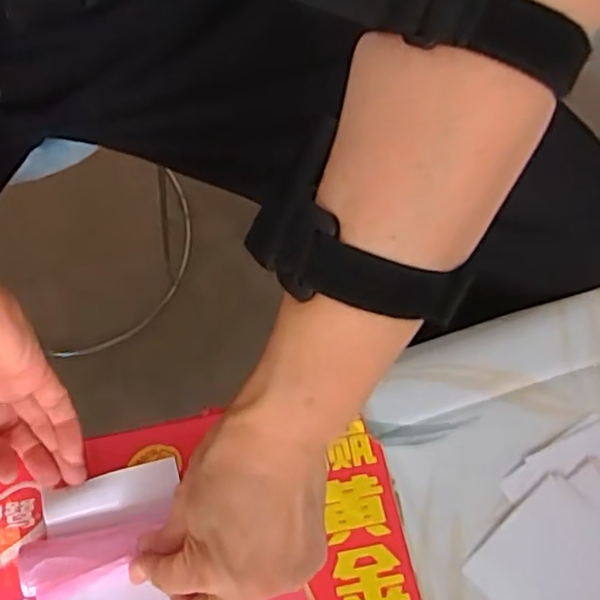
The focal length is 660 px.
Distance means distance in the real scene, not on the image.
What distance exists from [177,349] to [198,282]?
0.317 ft

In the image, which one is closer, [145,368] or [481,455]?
[481,455]

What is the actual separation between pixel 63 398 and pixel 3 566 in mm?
107

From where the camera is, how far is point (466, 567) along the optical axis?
39.5 cm

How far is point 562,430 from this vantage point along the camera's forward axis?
434mm

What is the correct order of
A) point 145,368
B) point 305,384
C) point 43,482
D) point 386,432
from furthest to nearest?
point 145,368, point 386,432, point 43,482, point 305,384

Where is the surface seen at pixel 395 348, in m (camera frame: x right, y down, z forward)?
(0.037, 0.021, 0.280)

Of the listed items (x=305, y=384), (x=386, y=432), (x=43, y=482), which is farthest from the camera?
(x=386, y=432)

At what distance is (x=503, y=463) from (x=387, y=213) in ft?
0.785

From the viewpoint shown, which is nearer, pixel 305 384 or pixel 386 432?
pixel 305 384

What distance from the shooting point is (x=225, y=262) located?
0.875 metres

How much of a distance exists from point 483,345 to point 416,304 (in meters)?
0.189

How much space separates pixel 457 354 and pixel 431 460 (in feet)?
0.233

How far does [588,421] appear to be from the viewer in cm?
43.9

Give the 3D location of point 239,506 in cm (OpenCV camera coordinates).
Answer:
(-2.7, 9.1, 28.3)

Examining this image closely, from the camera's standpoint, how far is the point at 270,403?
0.278m

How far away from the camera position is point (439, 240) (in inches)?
10.13

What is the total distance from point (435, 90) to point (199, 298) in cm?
66.6

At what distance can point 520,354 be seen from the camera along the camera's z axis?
0.447 meters

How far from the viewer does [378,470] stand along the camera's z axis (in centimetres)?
40.3

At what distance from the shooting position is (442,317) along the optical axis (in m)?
0.277

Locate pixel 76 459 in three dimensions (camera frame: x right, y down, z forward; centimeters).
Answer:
(-12.3, 8.8, 34.5)
